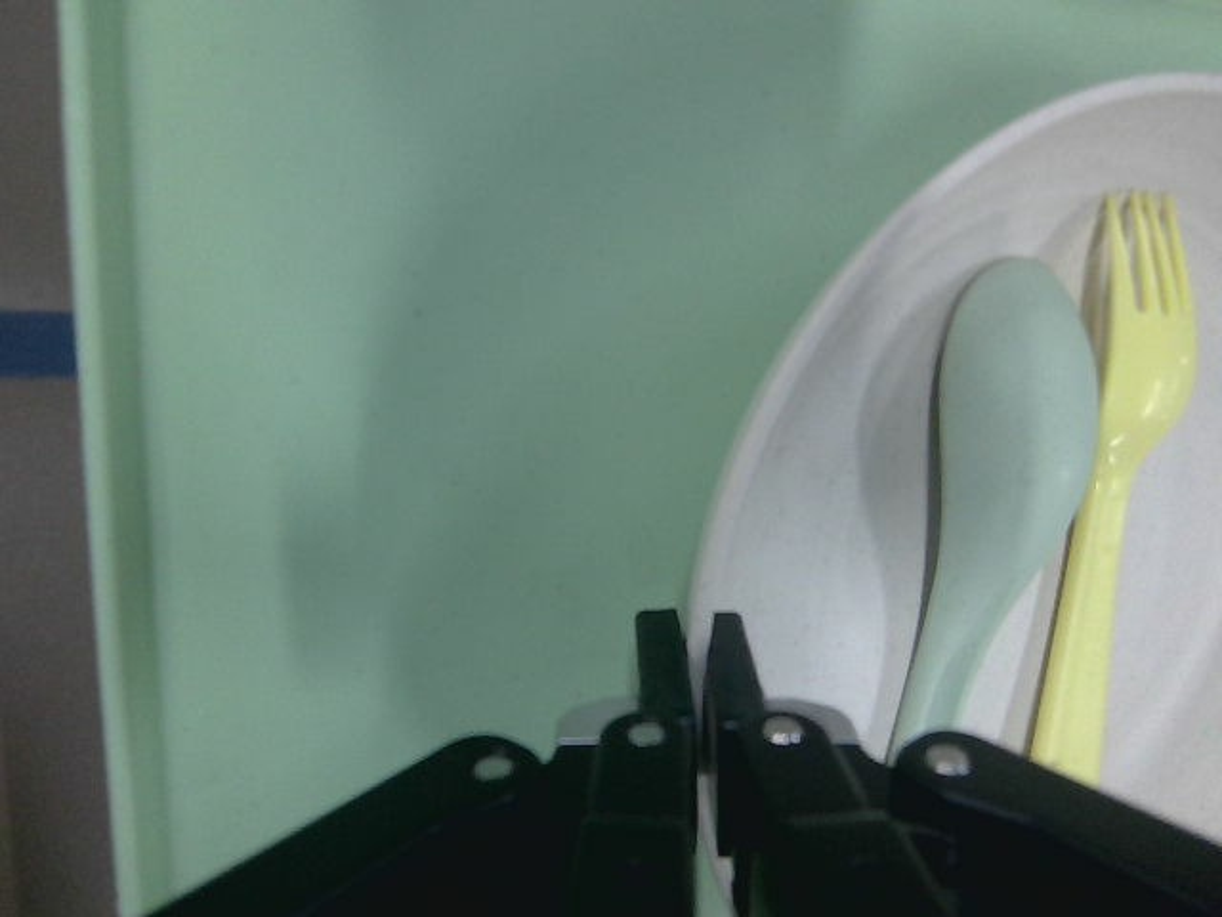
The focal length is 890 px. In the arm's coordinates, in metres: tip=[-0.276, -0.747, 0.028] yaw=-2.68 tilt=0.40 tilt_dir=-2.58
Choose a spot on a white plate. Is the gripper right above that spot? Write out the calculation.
White plate: pixel (812, 549)
Going straight down, the gripper lands at: (628, 620)
Offset right in the image ≈ 0.026 m
Offset up in the image ≈ 0.019 m
Image right, in the arm's axes = (cos(yaw), sin(yaw)) = (cos(-2.68), sin(-2.68)) = (-0.895, -0.445)
Image up, in the arm's axes = (-sin(yaw), cos(yaw)) = (0.445, -0.895)
Move = offset right × image right + offset up × image up = 0.026 × (-0.895, -0.445) + 0.019 × (0.445, -0.895) = (-0.015, -0.029) m
New position = tip + move = (-0.276, -0.747) + (-0.015, -0.029) = (-0.291, -0.776) m
Distance to move = √((-0.015)² + (-0.029)²) = 0.033 m
Lined up (within 0.02 m)? 0.033 ≥ 0.02, so no
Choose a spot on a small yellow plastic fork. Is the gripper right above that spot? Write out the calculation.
Small yellow plastic fork: pixel (1142, 316)
Going straight down, the gripper lands at: (628, 620)
Offset right in the image ≈ 0.102 m
Offset up in the image ≈ 0.061 m
Image right, in the arm's axes = (cos(yaw), sin(yaw)) = (cos(-2.68), sin(-2.68)) = (-0.895, -0.445)
Image up, in the arm's axes = (-sin(yaw), cos(yaw)) = (0.445, -0.895)
Move = offset right × image right + offset up × image up = 0.102 × (-0.895, -0.445) + 0.061 × (0.445, -0.895) = (-0.064, -0.100) m
New position = tip + move = (-0.276, -0.747) + (-0.064, -0.100) = (-0.340, -0.847) m
Distance to move = √((-0.064)² + (-0.100)²) = 0.119 m
Lined up (within 0.02 m)? 0.119 ≥ 0.02, so no
